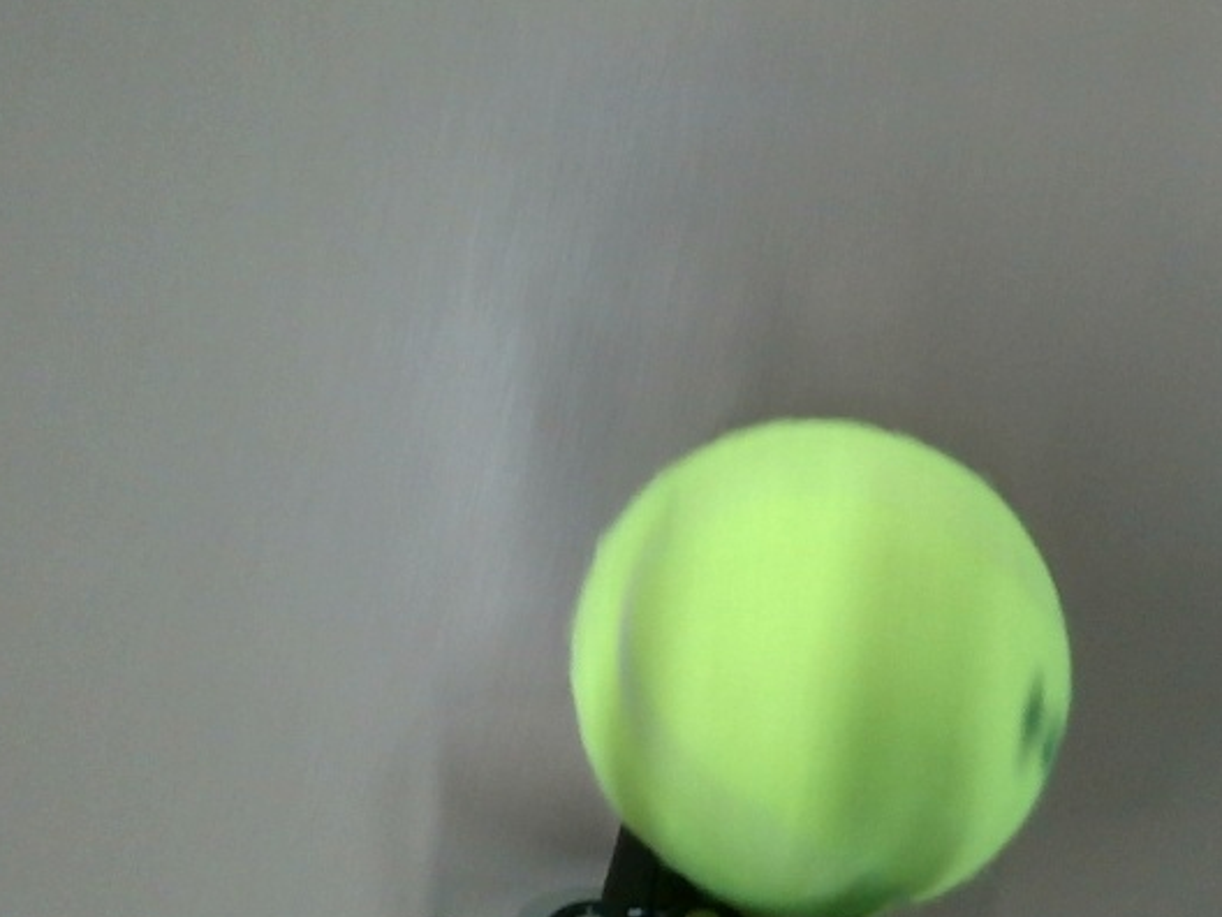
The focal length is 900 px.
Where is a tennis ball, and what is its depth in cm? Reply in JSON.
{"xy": [820, 651], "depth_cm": 13.3}
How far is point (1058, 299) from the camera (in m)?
0.148
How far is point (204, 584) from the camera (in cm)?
15.6
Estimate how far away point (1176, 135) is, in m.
0.145
